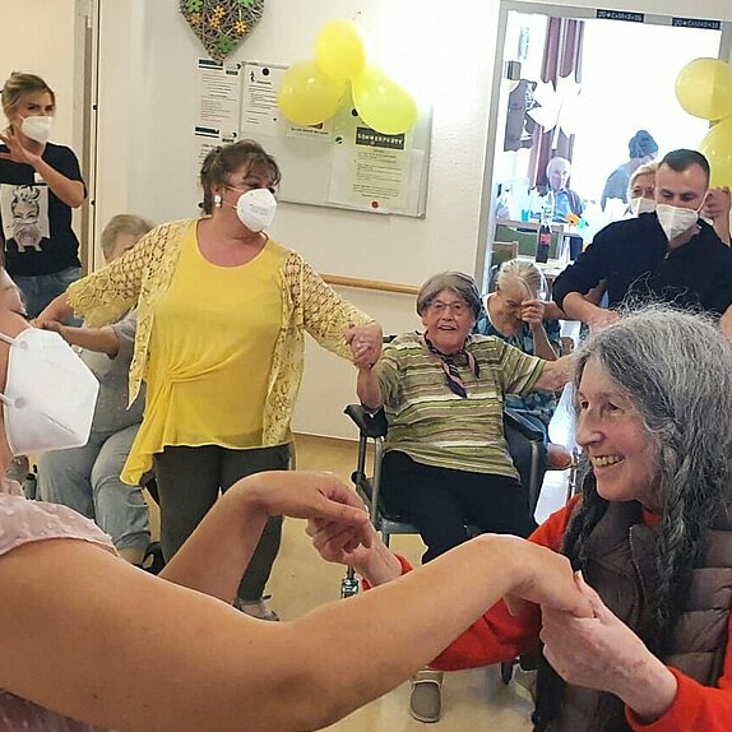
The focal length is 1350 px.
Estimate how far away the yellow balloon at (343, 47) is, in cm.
559.0
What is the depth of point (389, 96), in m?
5.672
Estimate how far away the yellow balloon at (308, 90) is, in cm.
564.8
